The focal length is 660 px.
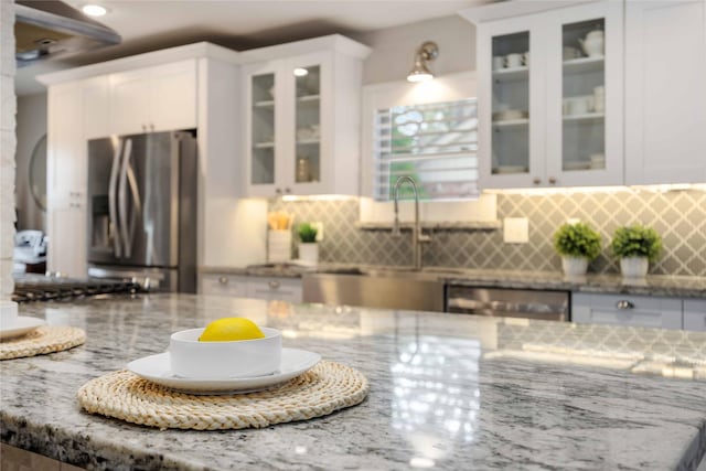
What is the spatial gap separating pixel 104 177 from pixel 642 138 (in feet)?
11.2

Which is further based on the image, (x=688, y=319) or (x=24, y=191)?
(x=24, y=191)

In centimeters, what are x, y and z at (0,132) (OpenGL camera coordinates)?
(-81, 24, -152)

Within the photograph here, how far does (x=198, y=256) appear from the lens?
4277 mm

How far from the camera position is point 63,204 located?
5.00 m

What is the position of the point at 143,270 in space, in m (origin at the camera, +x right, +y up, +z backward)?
(-1.36, -0.23, -4.28)

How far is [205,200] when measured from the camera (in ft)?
14.0

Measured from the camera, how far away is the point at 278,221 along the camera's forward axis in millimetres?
4543

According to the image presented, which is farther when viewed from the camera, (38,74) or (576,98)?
(38,74)

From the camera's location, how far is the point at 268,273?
387cm

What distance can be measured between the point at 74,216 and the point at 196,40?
5.24ft

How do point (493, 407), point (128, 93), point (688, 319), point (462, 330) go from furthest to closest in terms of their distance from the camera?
point (128, 93), point (688, 319), point (462, 330), point (493, 407)

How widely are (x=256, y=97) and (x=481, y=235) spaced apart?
177 centimetres

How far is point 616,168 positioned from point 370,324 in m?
2.06

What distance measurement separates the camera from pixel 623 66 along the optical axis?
314cm

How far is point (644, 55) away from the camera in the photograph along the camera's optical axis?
10.1 ft

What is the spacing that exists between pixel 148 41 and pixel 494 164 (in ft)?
8.80

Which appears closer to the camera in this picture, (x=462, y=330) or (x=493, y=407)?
(x=493, y=407)

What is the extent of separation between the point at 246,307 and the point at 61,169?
3747mm

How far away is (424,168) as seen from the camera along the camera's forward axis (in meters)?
4.12

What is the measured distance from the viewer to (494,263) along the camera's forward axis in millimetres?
3848

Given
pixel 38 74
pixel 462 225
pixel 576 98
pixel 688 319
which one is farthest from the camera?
pixel 38 74

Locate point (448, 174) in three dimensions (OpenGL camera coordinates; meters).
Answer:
(0.58, 0.37, -4.03)
